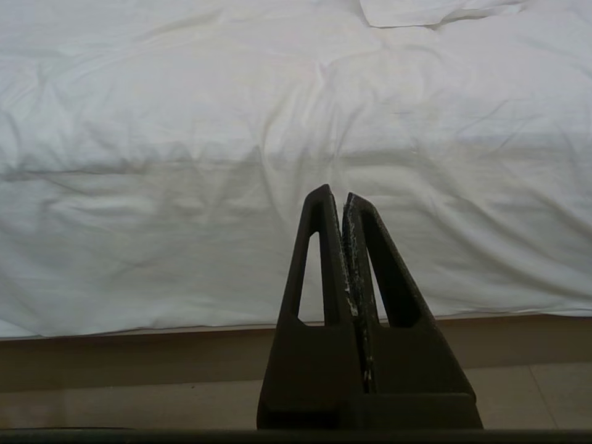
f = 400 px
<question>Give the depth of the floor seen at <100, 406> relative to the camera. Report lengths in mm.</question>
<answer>739 millimetres</answer>
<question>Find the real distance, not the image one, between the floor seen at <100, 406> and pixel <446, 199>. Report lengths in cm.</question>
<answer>71.6 centimetres</answer>
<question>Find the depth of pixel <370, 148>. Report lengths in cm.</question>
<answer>36.0 centimetres</answer>
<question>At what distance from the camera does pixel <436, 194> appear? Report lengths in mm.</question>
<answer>374 millimetres</answer>
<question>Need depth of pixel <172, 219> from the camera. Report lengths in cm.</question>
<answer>39.9 centimetres</answer>
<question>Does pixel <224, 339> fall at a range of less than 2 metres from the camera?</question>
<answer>yep</answer>
